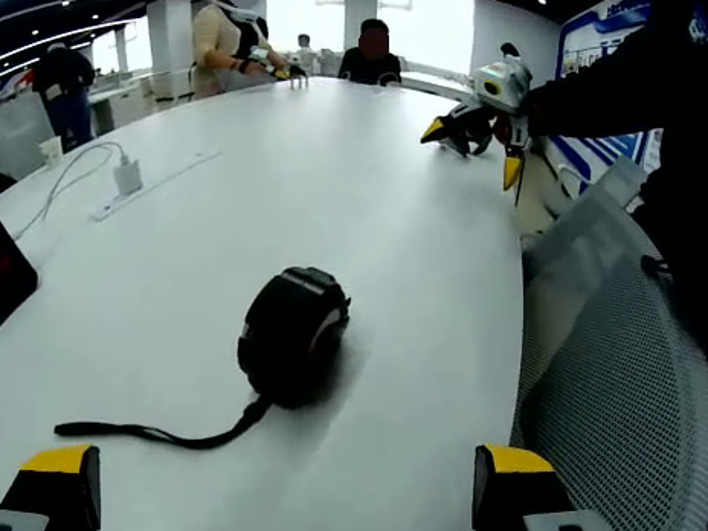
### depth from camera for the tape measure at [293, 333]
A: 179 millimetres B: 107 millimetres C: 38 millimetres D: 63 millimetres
A

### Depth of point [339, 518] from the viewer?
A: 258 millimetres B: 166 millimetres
B

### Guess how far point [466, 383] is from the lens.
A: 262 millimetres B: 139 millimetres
A

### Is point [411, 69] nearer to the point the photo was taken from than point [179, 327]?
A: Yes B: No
B

